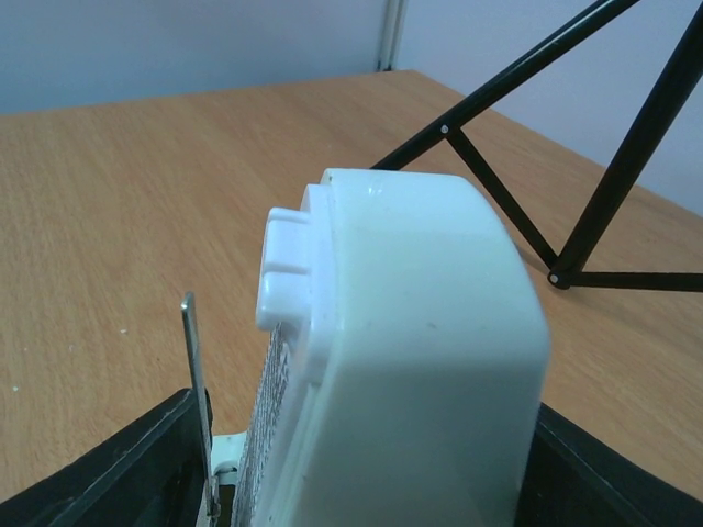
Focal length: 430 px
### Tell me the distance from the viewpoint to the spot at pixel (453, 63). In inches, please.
I'd estimate 27.3 inches.

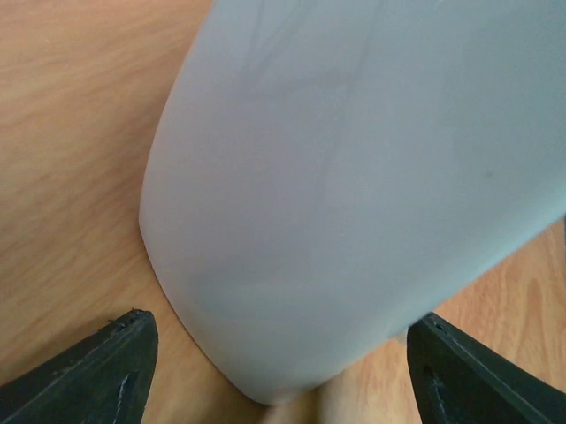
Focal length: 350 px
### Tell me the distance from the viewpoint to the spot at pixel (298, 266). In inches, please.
I'd estimate 3.0 inches.

